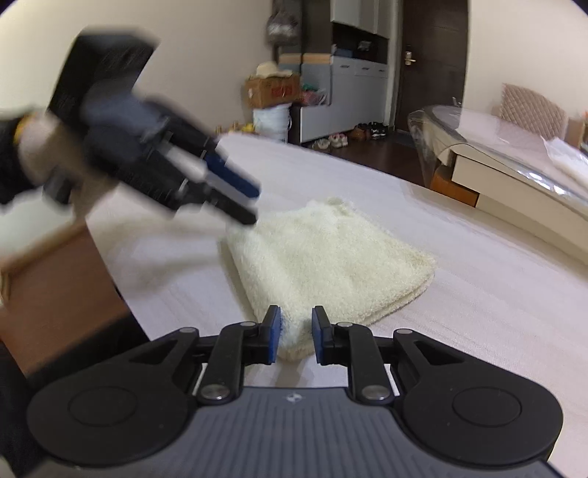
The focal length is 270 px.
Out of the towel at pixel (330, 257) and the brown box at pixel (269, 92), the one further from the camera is the brown box.
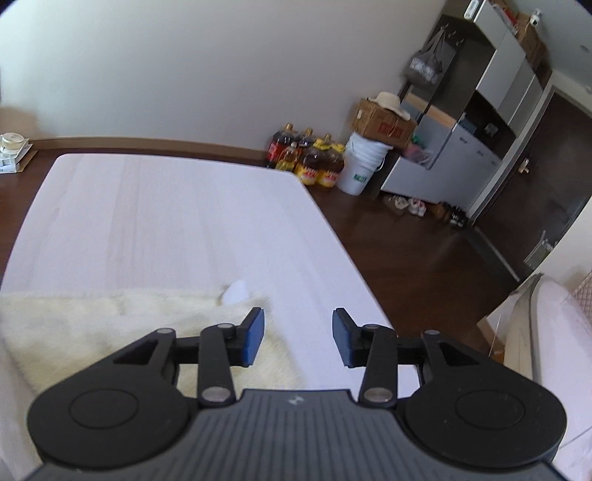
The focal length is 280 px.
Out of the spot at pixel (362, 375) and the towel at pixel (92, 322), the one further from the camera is the spot at pixel (362, 375).
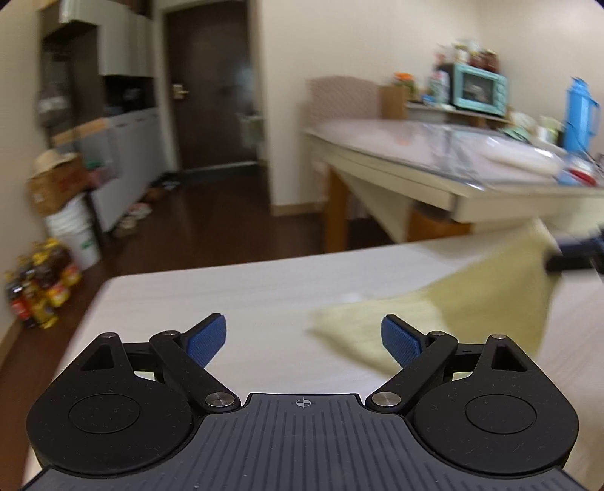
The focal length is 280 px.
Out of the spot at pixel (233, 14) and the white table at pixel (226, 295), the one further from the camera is the spot at pixel (233, 14).
